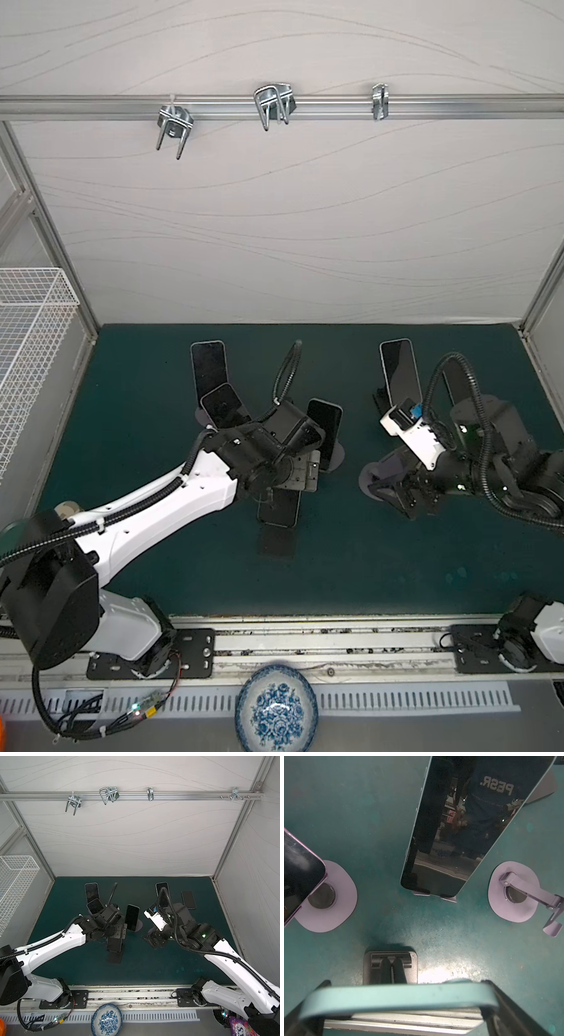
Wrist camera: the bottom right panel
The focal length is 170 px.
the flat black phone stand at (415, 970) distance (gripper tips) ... 0.129 m
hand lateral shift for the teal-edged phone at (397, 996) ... left 0.002 m
